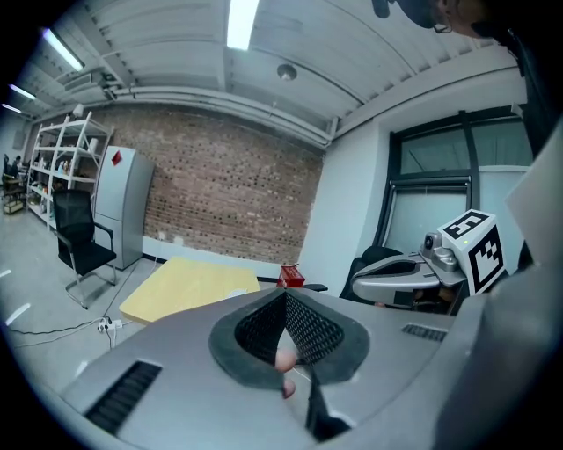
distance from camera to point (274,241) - 2.151 m
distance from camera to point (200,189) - 1.687 m
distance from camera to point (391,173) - 1.235 m
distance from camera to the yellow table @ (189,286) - 0.541 m
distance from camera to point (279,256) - 2.213 m
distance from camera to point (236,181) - 1.835 m
